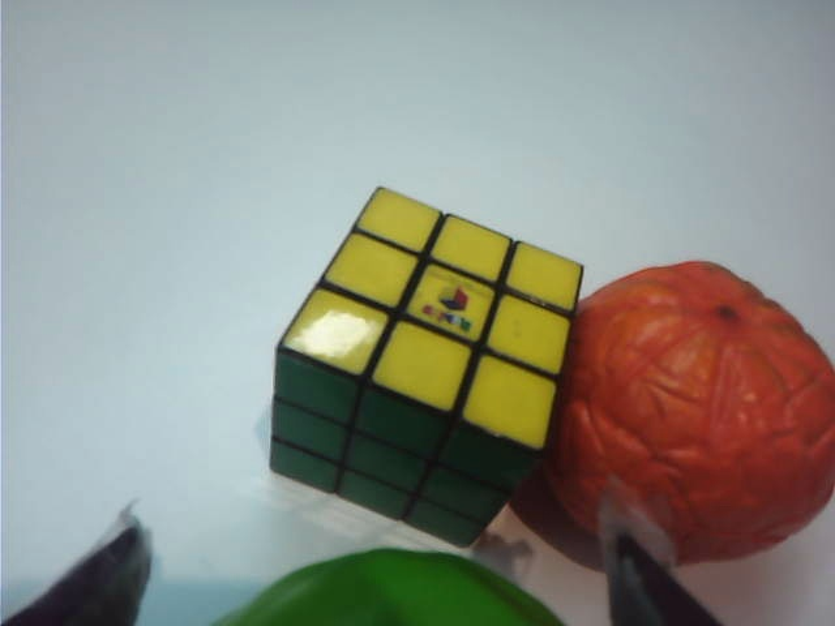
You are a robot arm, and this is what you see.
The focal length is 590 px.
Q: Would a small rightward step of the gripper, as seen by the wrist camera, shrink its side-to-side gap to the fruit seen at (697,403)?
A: Yes
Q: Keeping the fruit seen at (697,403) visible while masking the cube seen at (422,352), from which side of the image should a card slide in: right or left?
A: Left
